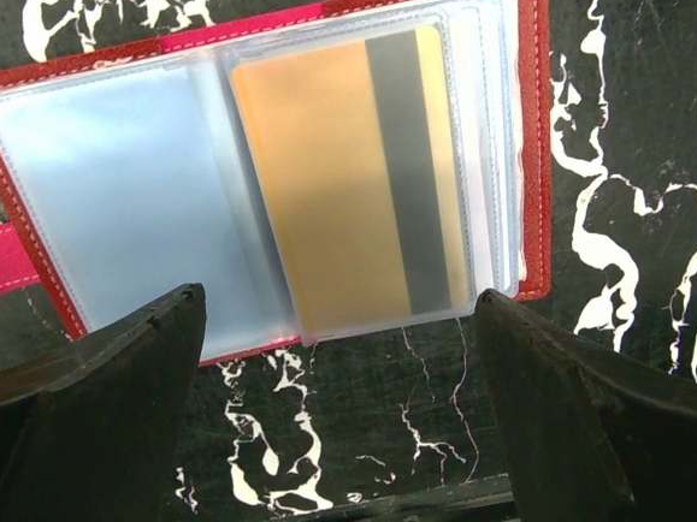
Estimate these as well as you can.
Question: Could you tell me the width of the card holder seen at (303, 137)?
Answer: 9.8 cm

Question: How big is the card holder seen at (303, 137) along its longest side?
Answer: 15.5 cm

Question: How far back from the lens is the card holder seen at (303, 137)?
Answer: 14.0 cm

